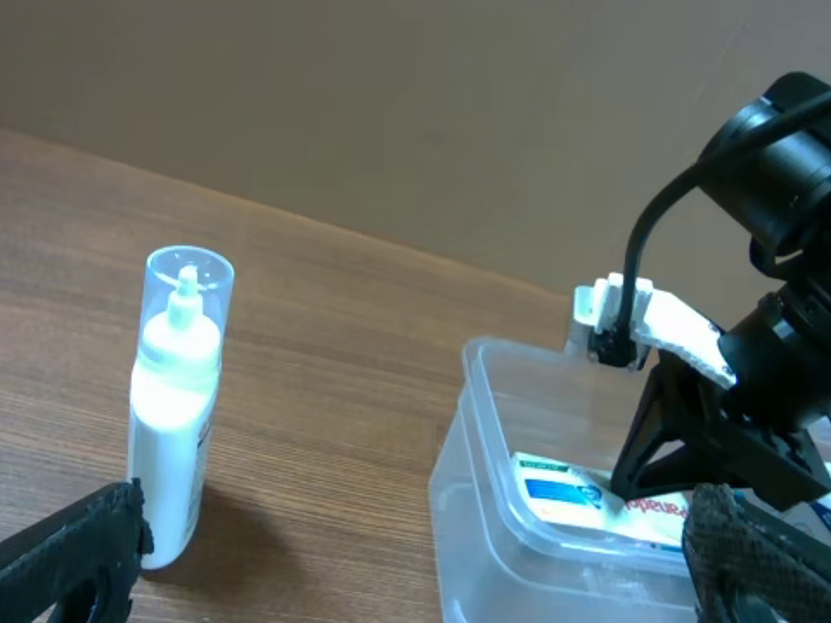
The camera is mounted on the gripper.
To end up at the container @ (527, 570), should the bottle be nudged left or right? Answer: right
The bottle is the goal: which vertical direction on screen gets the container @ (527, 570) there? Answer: up
